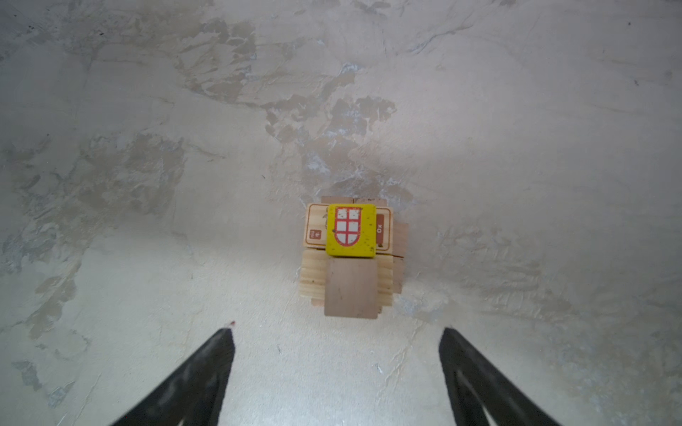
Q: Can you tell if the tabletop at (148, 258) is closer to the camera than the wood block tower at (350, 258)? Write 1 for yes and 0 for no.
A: 0
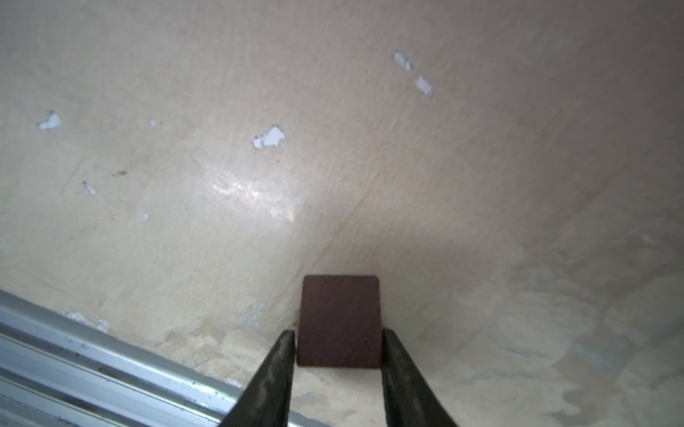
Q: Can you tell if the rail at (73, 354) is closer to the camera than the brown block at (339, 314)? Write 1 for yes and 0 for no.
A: 0
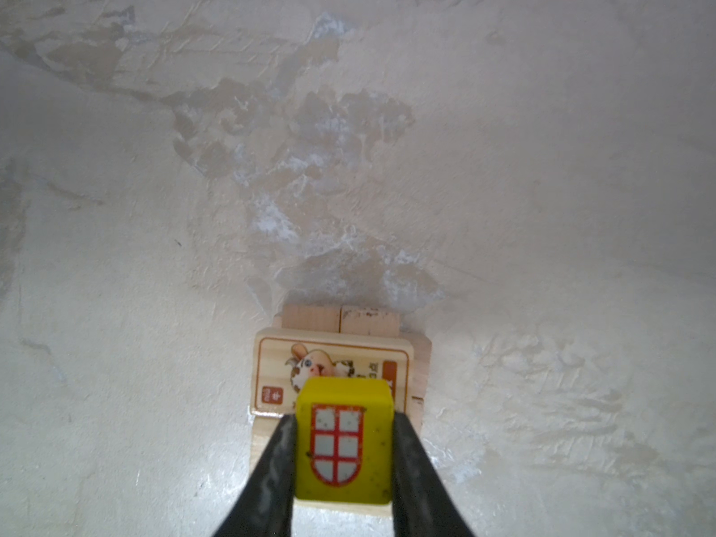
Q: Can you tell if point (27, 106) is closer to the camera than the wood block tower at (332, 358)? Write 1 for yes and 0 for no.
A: 0
